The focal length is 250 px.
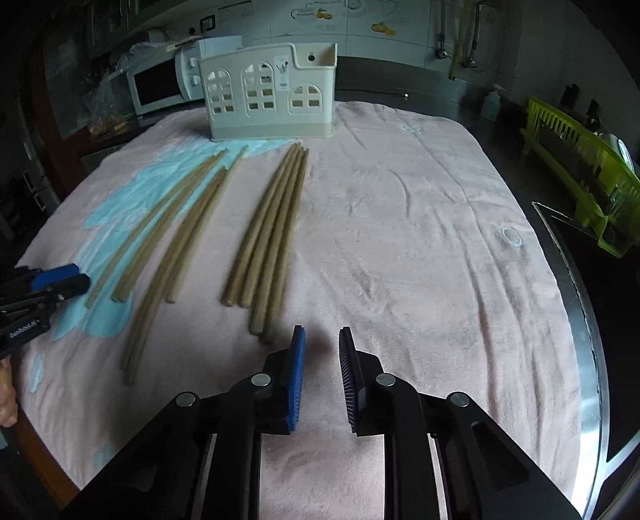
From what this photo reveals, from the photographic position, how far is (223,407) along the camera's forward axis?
0.200 feet

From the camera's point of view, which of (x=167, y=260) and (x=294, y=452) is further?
(x=167, y=260)

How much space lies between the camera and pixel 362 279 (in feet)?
0.540

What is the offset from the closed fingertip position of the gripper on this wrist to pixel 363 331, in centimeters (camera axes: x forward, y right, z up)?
(1.2, 2.5, 0.1)

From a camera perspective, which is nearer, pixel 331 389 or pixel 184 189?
pixel 331 389

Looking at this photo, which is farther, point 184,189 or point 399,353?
point 184,189

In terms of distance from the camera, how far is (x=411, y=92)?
0.748m

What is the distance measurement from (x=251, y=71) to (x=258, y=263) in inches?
10.66

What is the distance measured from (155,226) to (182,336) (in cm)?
13.3

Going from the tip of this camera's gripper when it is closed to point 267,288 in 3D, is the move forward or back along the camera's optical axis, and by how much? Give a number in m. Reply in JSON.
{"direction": "forward", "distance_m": 0.026}

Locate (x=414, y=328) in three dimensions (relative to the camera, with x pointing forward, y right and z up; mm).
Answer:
(142, 59, -35)

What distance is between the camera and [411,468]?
0.041 metres

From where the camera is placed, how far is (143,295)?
6.12 inches

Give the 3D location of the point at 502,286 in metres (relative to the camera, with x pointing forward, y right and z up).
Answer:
(0.158, 0.147, -0.011)

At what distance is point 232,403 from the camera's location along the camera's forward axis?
6.3 cm

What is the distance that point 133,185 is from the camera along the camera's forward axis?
0.260m

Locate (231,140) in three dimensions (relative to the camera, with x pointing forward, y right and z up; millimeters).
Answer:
(319, -135, 201)

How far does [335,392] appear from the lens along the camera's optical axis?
4.70 inches

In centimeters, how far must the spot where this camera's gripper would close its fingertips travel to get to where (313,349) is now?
1.0

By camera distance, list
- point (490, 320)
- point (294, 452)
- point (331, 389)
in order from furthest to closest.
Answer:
1. point (490, 320)
2. point (331, 389)
3. point (294, 452)

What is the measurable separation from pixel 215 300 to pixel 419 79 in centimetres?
110.4

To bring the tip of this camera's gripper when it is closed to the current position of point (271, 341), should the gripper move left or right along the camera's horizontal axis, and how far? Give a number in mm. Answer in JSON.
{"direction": "left", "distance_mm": 29}

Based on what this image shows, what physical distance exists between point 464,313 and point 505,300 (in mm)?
45

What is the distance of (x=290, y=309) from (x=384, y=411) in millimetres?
94

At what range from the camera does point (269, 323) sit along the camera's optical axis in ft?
0.467

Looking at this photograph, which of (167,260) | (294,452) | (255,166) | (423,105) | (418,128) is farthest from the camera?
(423,105)

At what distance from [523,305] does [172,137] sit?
0.581 m
